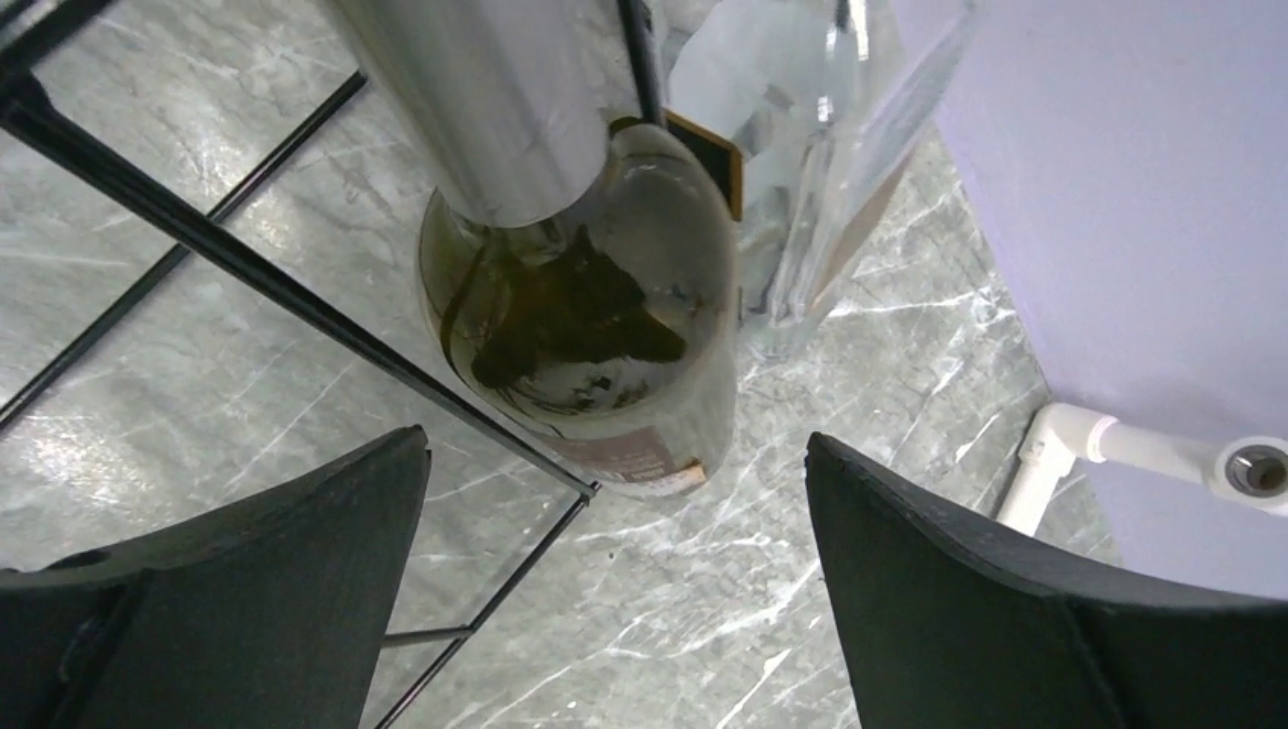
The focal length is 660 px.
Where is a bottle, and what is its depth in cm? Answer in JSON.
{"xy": [579, 254], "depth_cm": 12.3}
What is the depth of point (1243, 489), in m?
0.343
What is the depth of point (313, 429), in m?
0.276
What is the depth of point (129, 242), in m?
0.237
